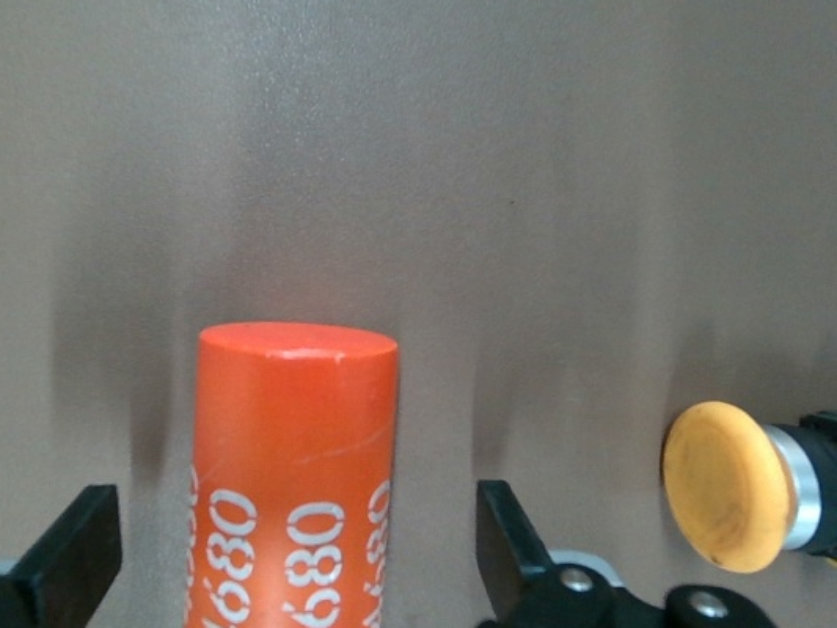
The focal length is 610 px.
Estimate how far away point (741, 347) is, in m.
0.16
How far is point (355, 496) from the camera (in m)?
0.13
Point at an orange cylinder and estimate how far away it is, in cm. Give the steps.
Location: (294, 397)
Endpoints: (193, 477), (389, 488)
Span in pixels = √((389 - 193)² + (488 - 477)²) = 196 px
Real span ≈ 4.3 cm
Depth = focal length · real span / span in pixels = 610 · 4.3 / 196 = 13.4 cm
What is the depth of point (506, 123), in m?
0.16
